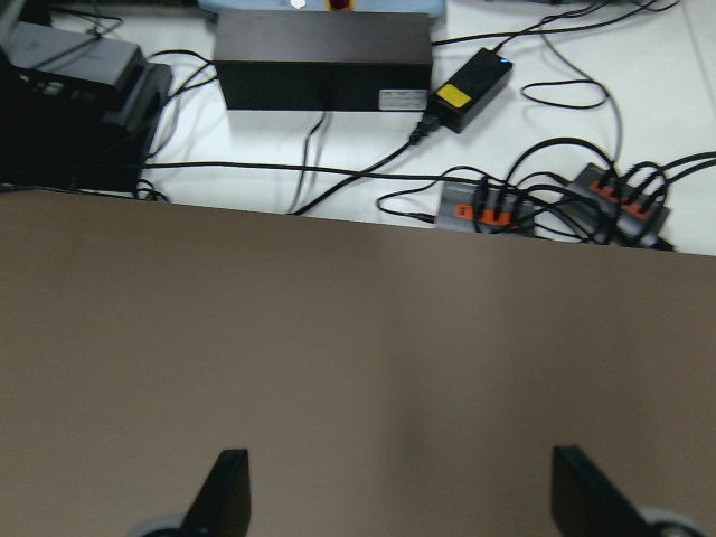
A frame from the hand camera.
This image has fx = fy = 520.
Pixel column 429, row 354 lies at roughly 0.380 metres from the camera.
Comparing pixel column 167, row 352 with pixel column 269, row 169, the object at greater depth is pixel column 269, row 169.
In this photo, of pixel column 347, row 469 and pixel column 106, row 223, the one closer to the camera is pixel column 347, row 469.
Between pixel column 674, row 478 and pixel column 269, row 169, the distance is 0.419 metres.
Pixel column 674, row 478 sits 0.349 metres from the camera.
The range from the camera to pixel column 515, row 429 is 0.359 metres.
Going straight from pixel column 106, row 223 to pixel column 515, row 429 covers 0.342 metres.
